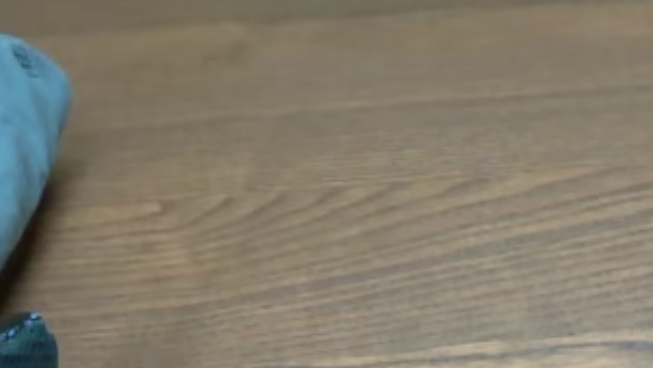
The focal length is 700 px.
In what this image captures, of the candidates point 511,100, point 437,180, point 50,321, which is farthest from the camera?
point 511,100

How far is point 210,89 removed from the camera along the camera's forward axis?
51.2 centimetres

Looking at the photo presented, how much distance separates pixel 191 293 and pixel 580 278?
0.19 m

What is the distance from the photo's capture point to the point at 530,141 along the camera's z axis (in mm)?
429

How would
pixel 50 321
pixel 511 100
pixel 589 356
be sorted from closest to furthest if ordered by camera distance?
1. pixel 589 356
2. pixel 50 321
3. pixel 511 100

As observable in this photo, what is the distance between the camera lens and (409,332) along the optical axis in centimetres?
31.9

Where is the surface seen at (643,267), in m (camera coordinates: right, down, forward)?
(0.155, 0.041, 0.335)

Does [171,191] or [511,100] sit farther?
[511,100]

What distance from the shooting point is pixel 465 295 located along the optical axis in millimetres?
332

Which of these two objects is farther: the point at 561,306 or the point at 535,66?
the point at 535,66

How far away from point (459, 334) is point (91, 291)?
17.8 centimetres

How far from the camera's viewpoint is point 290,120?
0.47m

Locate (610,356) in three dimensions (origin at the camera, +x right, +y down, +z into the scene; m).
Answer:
(0.121, 0.073, 0.297)

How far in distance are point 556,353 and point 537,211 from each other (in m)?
0.10

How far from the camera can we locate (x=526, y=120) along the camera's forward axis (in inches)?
17.62

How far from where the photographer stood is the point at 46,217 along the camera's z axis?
40.9cm

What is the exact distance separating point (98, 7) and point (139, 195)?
0.25 m

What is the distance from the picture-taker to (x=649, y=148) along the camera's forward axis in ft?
1.35

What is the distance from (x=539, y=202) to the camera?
0.38 meters

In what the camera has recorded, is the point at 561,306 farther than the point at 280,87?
No

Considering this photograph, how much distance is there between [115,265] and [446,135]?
207mm

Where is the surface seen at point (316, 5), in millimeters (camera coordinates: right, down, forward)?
(-8, -155, 600)

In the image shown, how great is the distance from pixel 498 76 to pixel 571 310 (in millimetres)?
225
